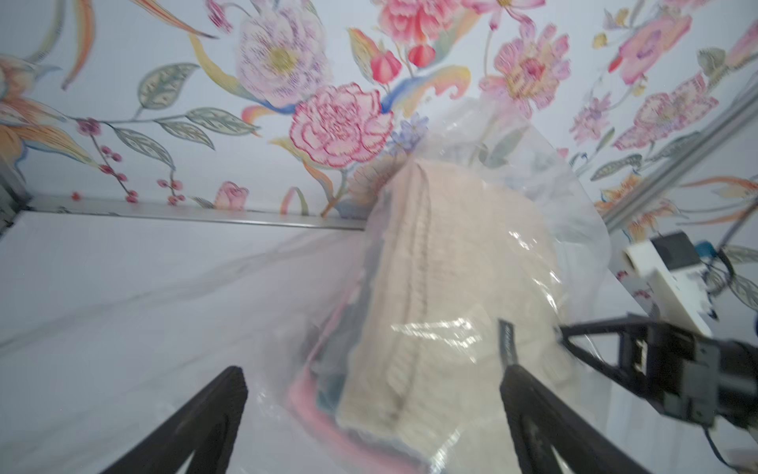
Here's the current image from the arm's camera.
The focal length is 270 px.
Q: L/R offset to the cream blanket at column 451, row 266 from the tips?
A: Right 7.0 cm.
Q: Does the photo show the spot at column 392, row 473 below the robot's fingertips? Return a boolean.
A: True.
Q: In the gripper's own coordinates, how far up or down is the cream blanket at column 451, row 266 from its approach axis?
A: Down 5.1 cm.
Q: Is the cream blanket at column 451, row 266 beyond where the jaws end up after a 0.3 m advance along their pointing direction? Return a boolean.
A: False
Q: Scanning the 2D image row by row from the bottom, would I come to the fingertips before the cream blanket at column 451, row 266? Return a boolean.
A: True.
